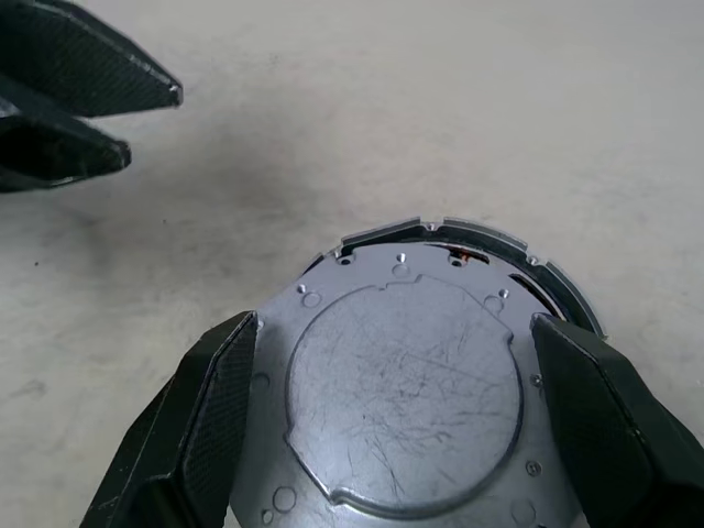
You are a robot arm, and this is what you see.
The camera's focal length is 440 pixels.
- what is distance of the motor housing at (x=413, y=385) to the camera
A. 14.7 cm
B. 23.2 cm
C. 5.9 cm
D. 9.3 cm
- D.
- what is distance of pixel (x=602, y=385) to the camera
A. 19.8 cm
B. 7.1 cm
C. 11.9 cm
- B.
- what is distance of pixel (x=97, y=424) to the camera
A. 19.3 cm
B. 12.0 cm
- B.
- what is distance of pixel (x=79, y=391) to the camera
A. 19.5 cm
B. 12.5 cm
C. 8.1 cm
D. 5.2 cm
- B.
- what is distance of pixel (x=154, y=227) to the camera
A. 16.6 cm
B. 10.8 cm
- A.
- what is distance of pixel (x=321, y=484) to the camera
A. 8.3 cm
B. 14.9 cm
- A.
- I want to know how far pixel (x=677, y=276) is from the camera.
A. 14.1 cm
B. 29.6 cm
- A.
